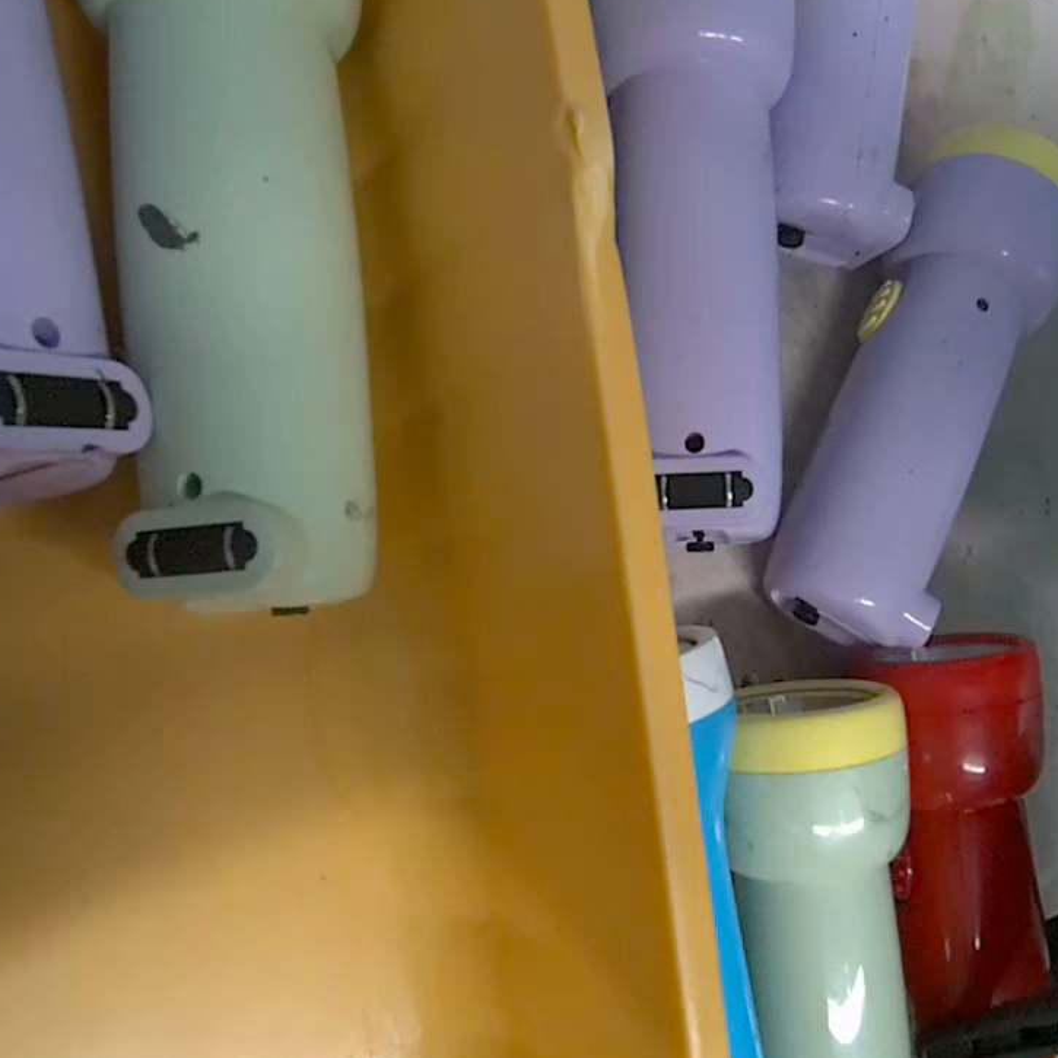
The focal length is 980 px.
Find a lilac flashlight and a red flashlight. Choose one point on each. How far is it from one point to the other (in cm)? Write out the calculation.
Lilac flashlight: pixel (984, 259), depth ~ 23.0 cm
Red flashlight: pixel (974, 696), depth ~ 21.9 cm
Difference across the image ~ 9.5 cm
Depth difference = 23.0 - 21.9 = 1.1 cm
Straight-line distance = sqrt(difference across the image**2 + depth difference**2) = sqrt(9.5**2 + 1.1**2) = 9.6 cm
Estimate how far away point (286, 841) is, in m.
0.179
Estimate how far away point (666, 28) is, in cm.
19.3
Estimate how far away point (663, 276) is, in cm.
19.2
